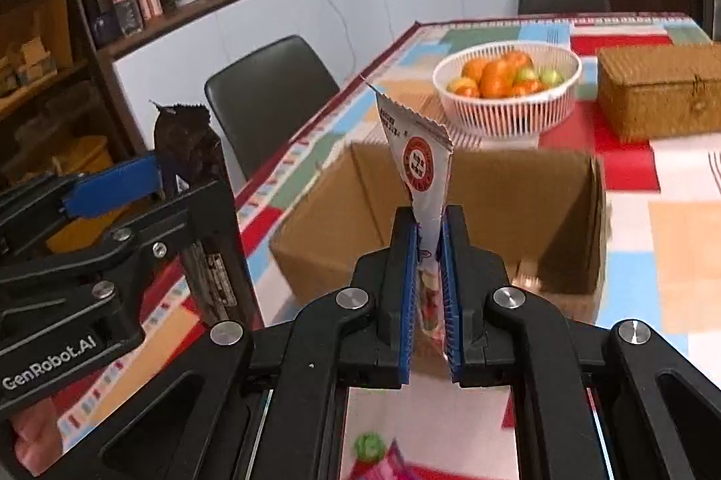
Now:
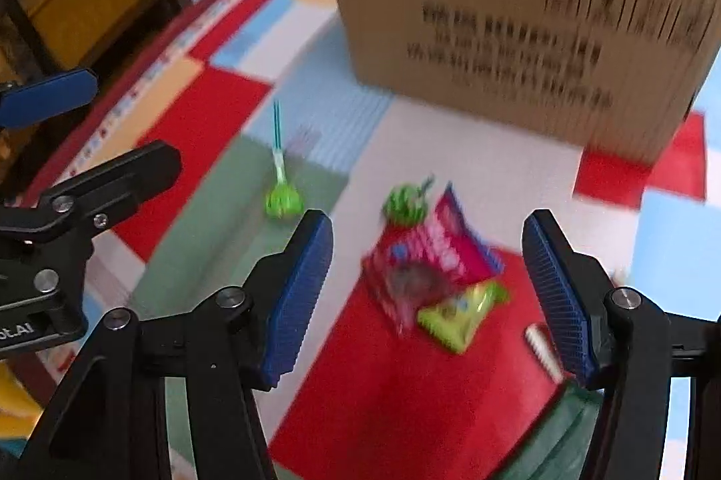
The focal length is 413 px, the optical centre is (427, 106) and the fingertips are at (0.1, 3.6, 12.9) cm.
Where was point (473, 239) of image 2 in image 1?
[411, 476]
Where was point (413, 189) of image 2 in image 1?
[372, 437]
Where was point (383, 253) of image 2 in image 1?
out of view
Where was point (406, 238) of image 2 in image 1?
[367, 474]
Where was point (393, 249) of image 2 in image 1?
out of view
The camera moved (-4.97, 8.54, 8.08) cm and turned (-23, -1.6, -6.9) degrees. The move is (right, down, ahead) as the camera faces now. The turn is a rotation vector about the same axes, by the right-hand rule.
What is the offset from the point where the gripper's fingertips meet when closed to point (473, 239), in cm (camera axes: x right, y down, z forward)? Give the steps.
In image 1: (411, 476)
Lens distortion: too large to triangulate
Depth ≈ 19.2 cm
Right of the camera ≈ 2.2 cm
Down from the camera ≈ 6.4 cm
Offset = (right, down, depth) − fingertips = (2.2, 6.4, 19.2) − (0.1, 3.6, 12.9) = (2.1, 2.8, 6.3) cm
Between the fingers? no
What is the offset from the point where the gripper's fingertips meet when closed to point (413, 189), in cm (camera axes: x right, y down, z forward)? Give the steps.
In image 1: (372, 437)
Lens distortion: too large to triangulate
Depth ≈ 23.9 cm
Right of the camera = (x − centre x) × depth / focal length = (413 − 427) × 23.9 / 413 = -0.8 cm
Down from the camera = (y − centre y) × depth / focal length = (189 − 106) × 23.9 / 413 = 4.8 cm
Offset = (right, down, depth) − fingertips = (-0.8, 4.8, 23.9) − (0.1, 3.6, 12.9) = (-0.9, 1.2, 11.0) cm
Between the fingers? no
